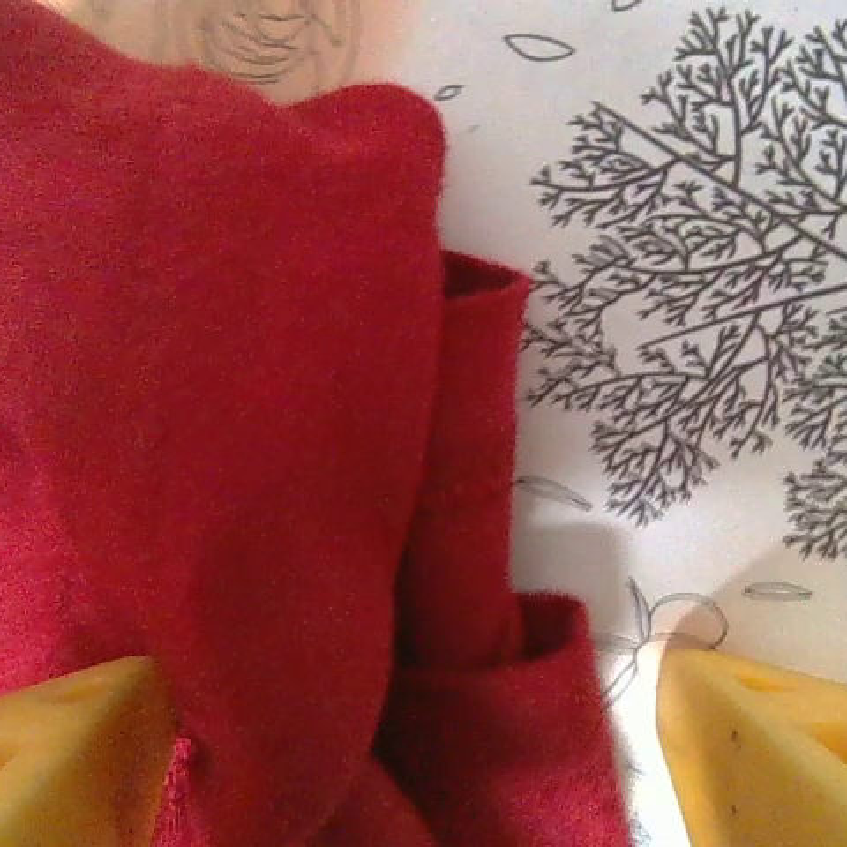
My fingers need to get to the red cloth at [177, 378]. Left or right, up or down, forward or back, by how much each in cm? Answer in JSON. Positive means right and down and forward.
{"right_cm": -2.5, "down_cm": -4.6, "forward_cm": -0.2}
